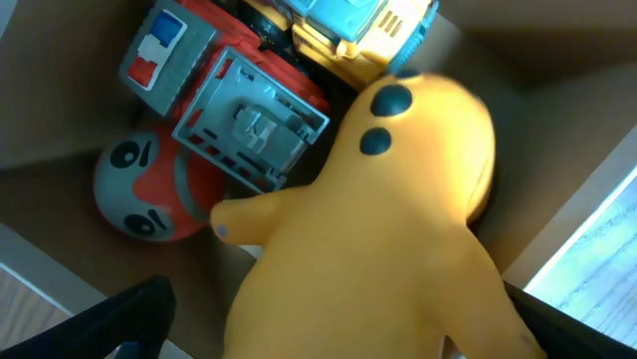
Of the round red toy at [149, 189] and the smooth yellow toy at [399, 229], the one closer to the gripper's fingertips is the smooth yellow toy.
